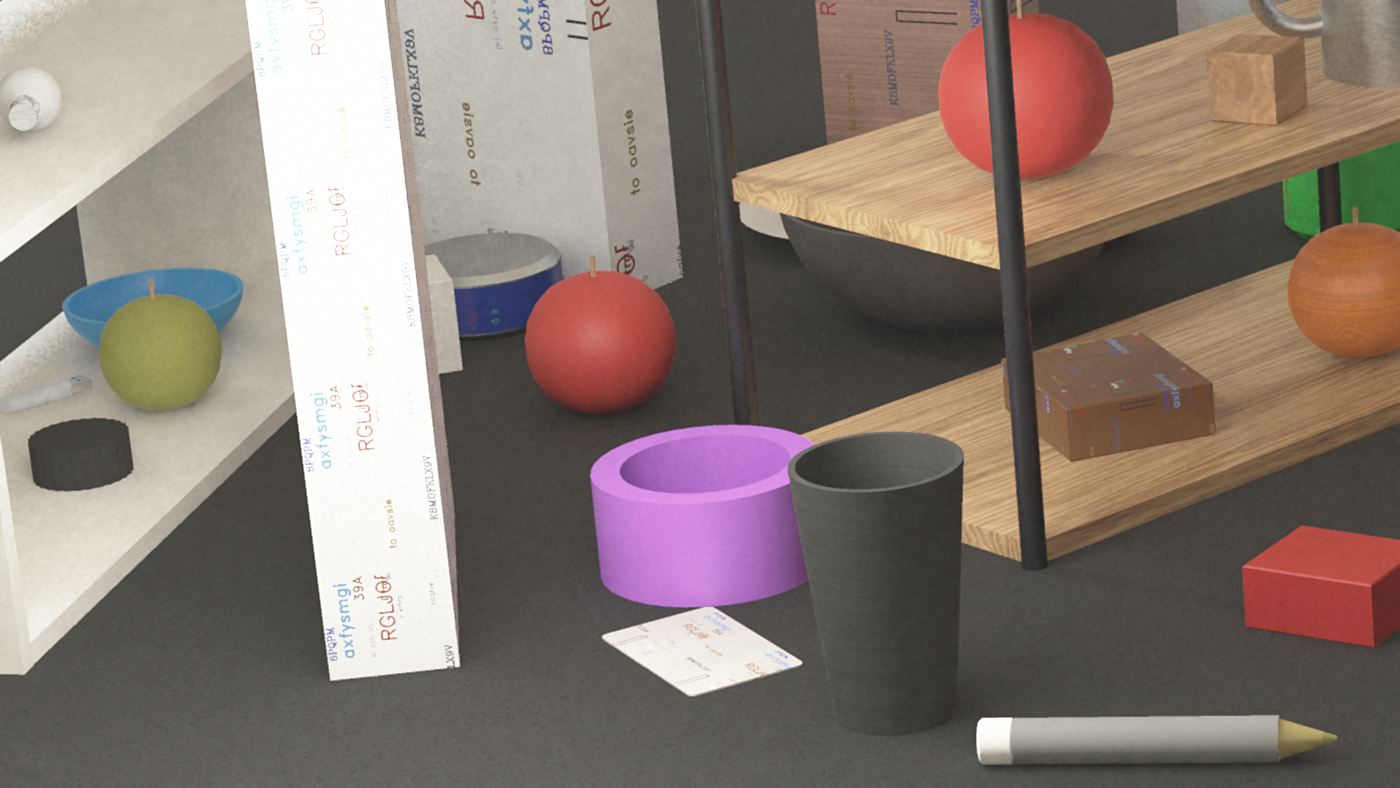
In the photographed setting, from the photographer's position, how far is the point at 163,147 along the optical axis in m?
2.517

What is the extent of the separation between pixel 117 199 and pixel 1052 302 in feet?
1.676

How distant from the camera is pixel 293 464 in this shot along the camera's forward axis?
2.284 m

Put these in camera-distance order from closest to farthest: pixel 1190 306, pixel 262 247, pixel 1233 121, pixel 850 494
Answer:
pixel 850 494 < pixel 1233 121 < pixel 1190 306 < pixel 262 247

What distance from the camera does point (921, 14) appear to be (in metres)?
2.614

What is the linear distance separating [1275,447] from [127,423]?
576 mm

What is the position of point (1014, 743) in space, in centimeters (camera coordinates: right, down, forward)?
(12.3, 13.7, 185.0)

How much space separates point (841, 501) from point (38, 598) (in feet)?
1.426

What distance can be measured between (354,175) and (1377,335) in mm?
551

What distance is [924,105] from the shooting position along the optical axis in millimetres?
2631

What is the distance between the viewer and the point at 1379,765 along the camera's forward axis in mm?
1827

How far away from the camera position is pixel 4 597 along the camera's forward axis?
2.040 metres

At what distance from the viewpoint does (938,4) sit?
260.6cm

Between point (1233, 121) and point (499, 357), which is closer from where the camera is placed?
point (1233, 121)

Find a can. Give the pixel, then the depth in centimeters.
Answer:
(497, 280), 243.2 centimeters

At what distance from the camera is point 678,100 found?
2.863 meters

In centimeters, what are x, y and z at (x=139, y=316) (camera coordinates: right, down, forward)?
(-27.6, -3.8, 232.4)

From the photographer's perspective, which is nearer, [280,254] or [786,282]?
[280,254]

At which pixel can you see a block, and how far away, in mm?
(1326, 587), 1944 mm
